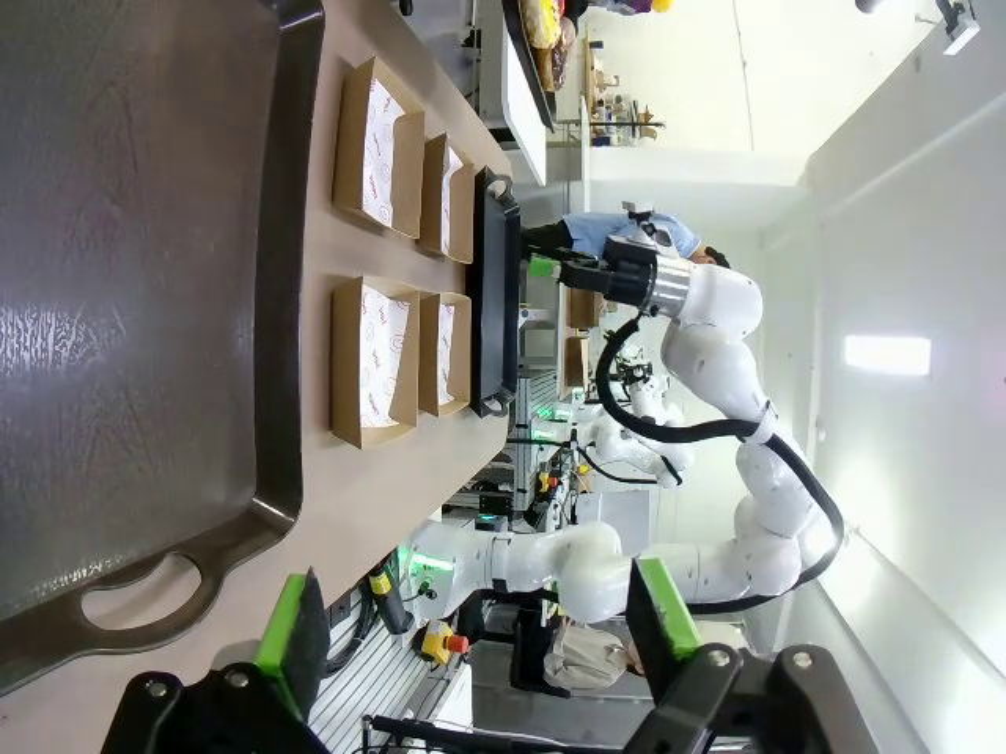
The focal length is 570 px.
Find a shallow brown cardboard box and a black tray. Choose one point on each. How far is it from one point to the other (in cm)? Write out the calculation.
Shallow brown cardboard box: pixel (459, 380), depth ≈ 78.1 cm
Black tray: pixel (154, 117), depth ≈ 23.6 cm
Offset in the image plane ≈ 18.3 cm
Depth offset = 78.1 - 23.6 = 54.5 cm
Straight-line distance = √(offset in the image plane² + depth offset²) = √(18.3² + 54.5²) = 57.5 cm
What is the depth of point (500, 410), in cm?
101.7
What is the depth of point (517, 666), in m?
3.16
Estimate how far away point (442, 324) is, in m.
0.72
